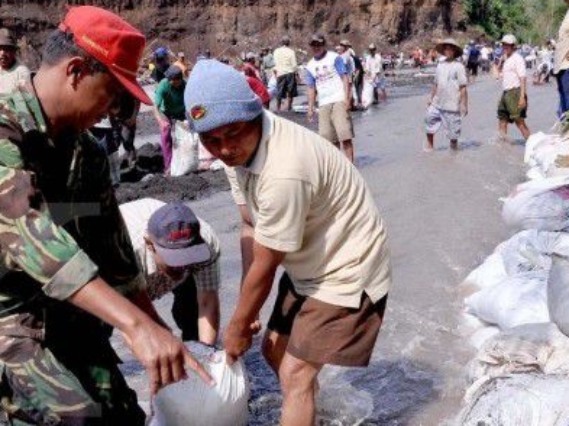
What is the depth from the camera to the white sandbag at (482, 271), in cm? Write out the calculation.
Edge pixels: (462, 294), (502, 258)
True span across the view ≈ 29.5 cm
Apparent span = √((502 - 462)² + (294 - 258)²) = 54 px
Focal length ≈ 790 px
Depth = focal length × true span / apparent span = 790 × 29.5 / 54 = 431.6 cm
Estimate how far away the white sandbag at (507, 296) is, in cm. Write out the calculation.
Edge pixels: (466, 308), (547, 295)
True span across the view ≈ 36.6 cm
Apparent span = √((547 - 466)² + (308 - 295)²) = 82 px
Depth = focal length × true span / apparent span = 790 × 36.6 / 82 = 352.6 cm
